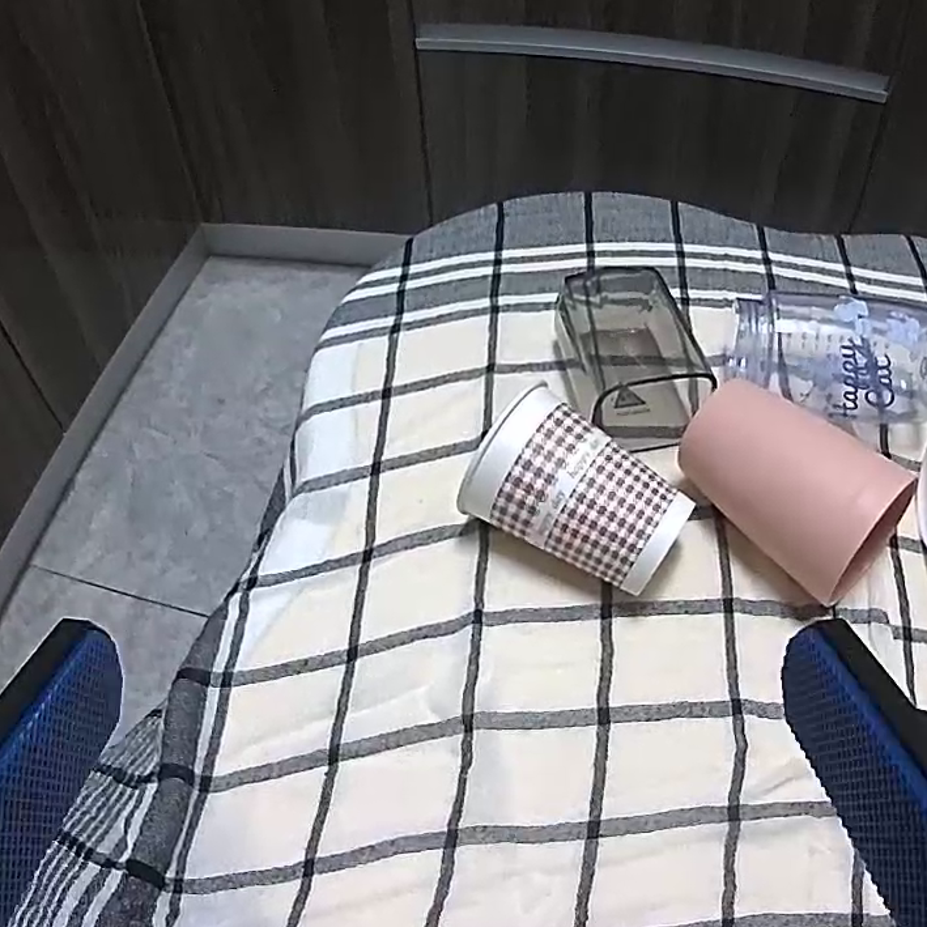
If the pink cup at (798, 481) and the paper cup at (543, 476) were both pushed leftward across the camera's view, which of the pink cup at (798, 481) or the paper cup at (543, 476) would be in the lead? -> The paper cup
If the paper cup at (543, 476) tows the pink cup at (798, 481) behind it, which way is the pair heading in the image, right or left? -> Left
